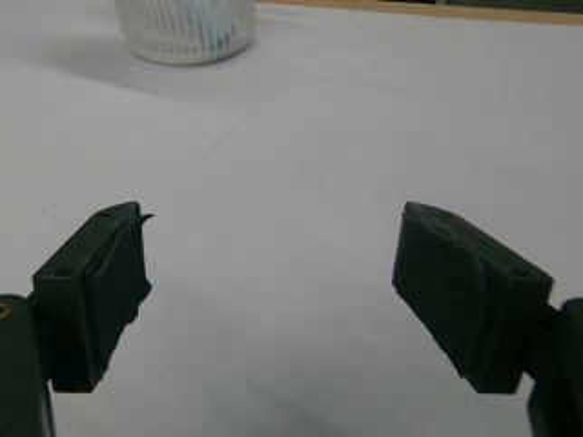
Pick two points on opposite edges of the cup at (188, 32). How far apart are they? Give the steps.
Actual size: about 11.6 cm
Edge pixels: (122, 32), (255, 32)
Size in the image = 255 - 122 = 133 px
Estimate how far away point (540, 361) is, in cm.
6.9
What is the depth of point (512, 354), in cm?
7.3
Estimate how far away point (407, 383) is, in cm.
13.8
